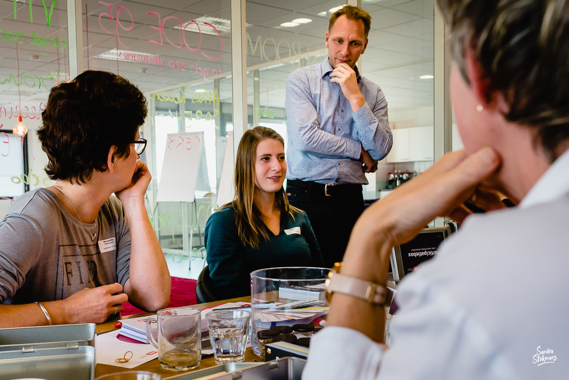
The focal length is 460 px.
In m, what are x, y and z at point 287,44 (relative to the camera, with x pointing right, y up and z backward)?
(0.03, 1.29, -4.09)

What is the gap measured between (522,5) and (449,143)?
16.2 feet

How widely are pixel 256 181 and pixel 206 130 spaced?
1.63m

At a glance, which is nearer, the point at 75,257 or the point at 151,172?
the point at 75,257

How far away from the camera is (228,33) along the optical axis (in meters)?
3.82

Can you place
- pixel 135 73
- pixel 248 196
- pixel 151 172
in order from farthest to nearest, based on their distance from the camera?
pixel 151 172 → pixel 135 73 → pixel 248 196

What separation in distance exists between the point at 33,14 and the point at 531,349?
10.6 ft

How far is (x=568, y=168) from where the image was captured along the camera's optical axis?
489 millimetres

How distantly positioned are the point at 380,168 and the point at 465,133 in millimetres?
4231

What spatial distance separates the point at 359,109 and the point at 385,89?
8.29 feet

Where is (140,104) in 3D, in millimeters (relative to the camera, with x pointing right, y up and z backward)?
(-525, 312, -1687)

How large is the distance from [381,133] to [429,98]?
2877 millimetres

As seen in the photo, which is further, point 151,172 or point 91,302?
point 151,172

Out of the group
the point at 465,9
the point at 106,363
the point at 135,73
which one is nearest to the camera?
the point at 465,9

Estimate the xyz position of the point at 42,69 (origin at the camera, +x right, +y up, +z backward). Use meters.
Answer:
(-1.47, 0.73, -2.80)

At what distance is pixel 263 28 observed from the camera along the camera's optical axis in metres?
3.90

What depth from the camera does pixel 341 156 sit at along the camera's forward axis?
255 cm

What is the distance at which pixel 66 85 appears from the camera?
5.09 feet

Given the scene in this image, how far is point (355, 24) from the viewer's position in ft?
8.46

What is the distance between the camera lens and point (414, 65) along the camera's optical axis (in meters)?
5.01

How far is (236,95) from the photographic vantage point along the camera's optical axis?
3871 mm

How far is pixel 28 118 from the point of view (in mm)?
2709

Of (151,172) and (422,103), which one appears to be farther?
(422,103)
